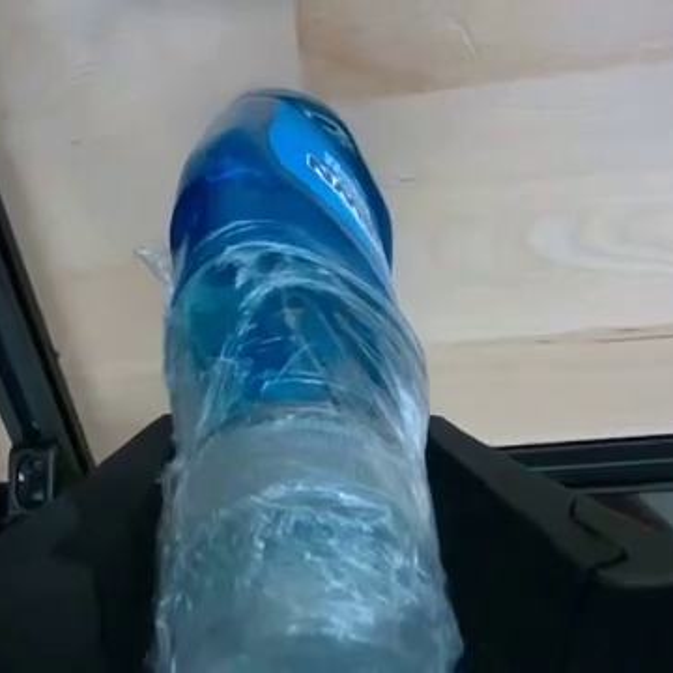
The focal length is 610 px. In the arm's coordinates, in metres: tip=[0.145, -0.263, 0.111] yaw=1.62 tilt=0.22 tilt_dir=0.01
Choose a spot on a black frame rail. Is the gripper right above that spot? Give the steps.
Black frame rail: pixel (2, 339)
Spot straight below the gripper: (288, 220)
Error right in the image ≈ -0.102 m
Error up in the image ≈ -0.041 m
Image right, in the arm's axes = (cos(yaw), sin(yaw)) = (cos(1.62), sin(1.62)) = (-0.049, 0.999)
Image up, in the arm's axes = (-sin(yaw), cos(yaw)) = (-0.999, -0.049)
Move = error right · image right + error up · image up = -0.102 · (-0.049, 0.999) + (-0.041) · (-0.999, -0.049) = (0.046, -0.100) m
Goal = tip + move = (0.145, -0.263) + (0.046, -0.100) = (0.191, -0.363) m
Distance to move = √(0.046² + (-0.100)²) = 0.110 m
Lined up (within 0.02 m)? 0.110 ≥ 0.02, so no
